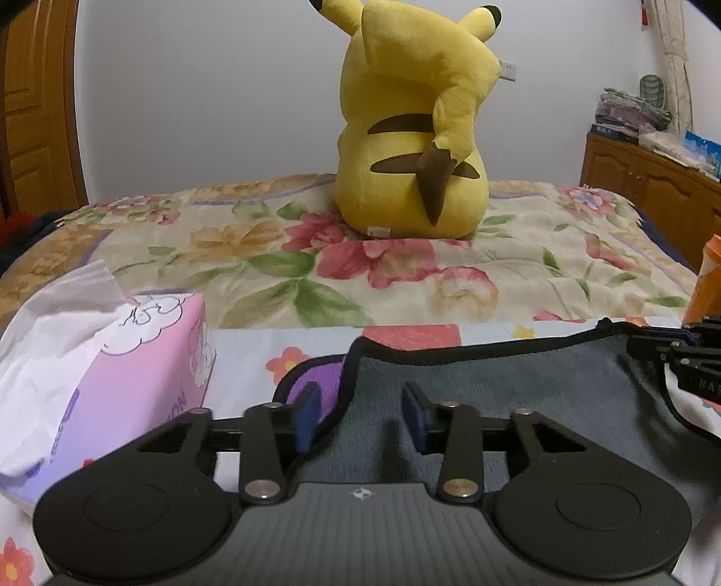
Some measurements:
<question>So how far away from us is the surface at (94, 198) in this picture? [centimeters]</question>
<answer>120.3 centimeters.</answer>
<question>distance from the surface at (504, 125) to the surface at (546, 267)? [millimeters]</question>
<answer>1279 millimeters.</answer>
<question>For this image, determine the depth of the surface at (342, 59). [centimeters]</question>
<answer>107.7 centimeters.</answer>
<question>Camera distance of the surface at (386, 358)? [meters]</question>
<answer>0.222 meters.</answer>
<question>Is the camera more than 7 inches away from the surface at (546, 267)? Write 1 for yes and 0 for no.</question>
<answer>1</answer>
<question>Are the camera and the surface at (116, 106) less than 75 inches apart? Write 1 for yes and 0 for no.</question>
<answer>1</answer>
